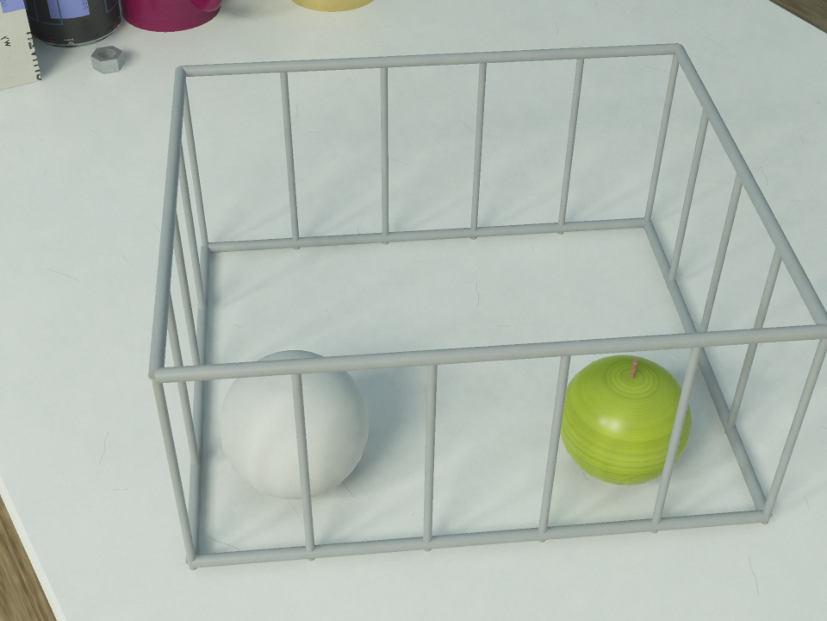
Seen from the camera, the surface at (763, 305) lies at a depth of 52 centimetres.
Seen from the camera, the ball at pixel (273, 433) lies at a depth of 50 centimetres.
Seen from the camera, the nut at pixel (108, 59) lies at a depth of 81 centimetres.
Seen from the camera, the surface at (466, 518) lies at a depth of 53 centimetres.
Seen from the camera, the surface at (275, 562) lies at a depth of 51 centimetres.
